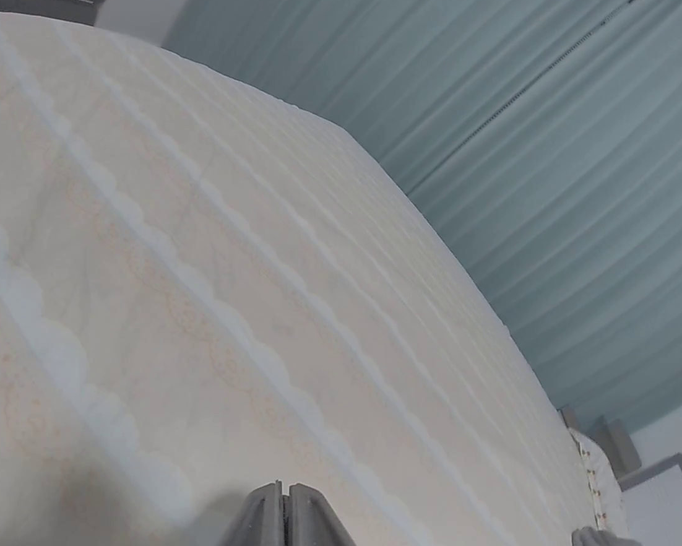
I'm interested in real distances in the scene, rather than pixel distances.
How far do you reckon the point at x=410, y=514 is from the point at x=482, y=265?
135.5 centimetres
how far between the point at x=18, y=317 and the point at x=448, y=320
48.5 centimetres
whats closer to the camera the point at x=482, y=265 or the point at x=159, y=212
The point at x=159, y=212
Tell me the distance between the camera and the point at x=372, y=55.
130.6 centimetres
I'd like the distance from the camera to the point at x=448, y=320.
47.4 centimetres
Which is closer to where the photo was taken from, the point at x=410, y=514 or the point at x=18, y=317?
The point at x=18, y=317
